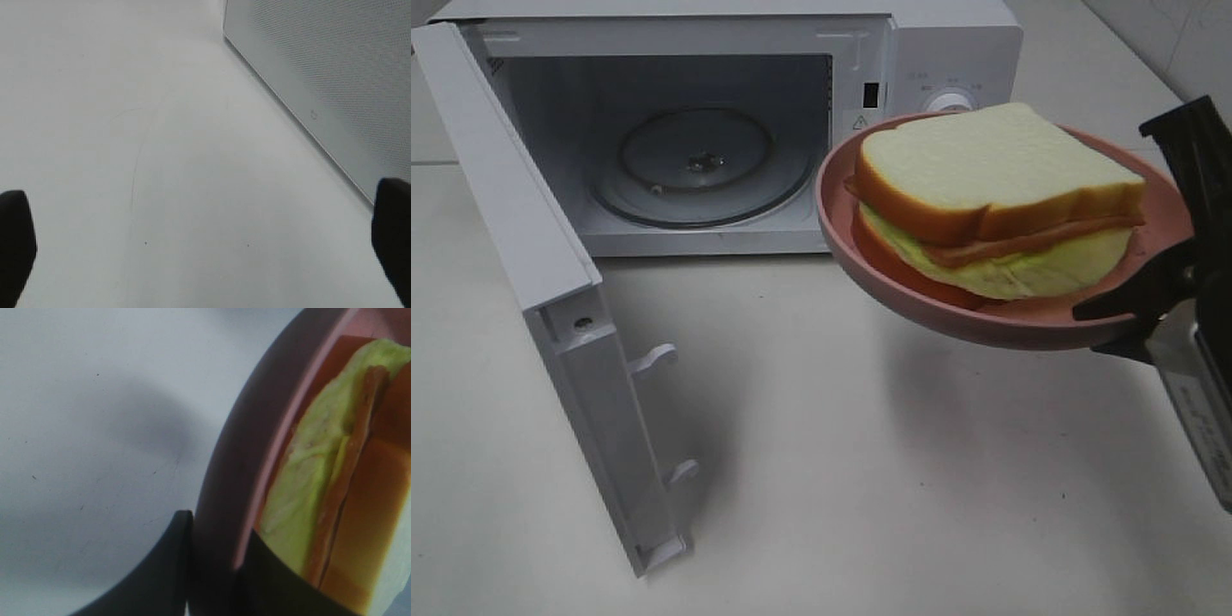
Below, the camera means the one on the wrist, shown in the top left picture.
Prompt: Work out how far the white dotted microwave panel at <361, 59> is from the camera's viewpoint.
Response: roughly 35.3 cm

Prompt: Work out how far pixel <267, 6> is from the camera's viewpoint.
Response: roughly 43.8 cm

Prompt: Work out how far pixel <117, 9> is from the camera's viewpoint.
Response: roughly 57.7 cm

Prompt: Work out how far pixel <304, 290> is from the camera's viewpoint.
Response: roughly 37.3 cm

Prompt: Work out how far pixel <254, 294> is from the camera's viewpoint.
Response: roughly 36.9 cm

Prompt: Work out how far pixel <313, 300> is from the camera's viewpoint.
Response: roughly 36.9 cm

